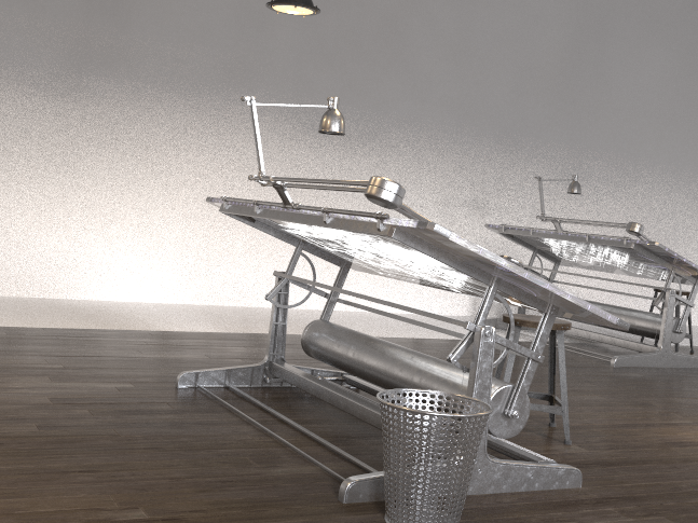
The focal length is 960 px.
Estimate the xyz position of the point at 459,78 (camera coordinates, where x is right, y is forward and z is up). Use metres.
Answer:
(1.04, 9.01, 1.73)

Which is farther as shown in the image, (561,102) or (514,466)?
(561,102)

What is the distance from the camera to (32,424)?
361cm

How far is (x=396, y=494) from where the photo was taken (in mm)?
2805

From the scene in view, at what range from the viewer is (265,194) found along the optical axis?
822 centimetres

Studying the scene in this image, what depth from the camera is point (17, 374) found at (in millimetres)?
4480

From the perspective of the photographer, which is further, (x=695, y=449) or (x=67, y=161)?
(x=67, y=161)

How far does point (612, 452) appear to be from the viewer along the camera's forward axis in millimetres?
4077

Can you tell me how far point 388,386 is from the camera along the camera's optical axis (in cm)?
399

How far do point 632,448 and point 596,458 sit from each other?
358 millimetres

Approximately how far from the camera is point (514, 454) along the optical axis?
11.8ft

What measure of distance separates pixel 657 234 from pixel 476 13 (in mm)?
3278

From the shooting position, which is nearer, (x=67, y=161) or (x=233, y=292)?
(x=67, y=161)

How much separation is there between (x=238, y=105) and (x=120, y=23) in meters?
1.15

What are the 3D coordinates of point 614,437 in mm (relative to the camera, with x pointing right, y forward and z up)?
(1226, 4389, -812)

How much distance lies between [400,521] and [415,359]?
3.46 feet

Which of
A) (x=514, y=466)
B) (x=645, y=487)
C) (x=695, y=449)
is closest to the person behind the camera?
(x=514, y=466)

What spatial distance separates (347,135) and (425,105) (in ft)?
2.83

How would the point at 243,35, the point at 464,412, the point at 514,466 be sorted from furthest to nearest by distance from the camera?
the point at 243,35 → the point at 514,466 → the point at 464,412

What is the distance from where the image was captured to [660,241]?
34.2 feet

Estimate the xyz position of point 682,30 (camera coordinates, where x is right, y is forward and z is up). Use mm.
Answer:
(3610, 10264, 2500)

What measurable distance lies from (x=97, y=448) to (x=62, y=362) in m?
1.60

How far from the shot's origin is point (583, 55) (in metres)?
9.66
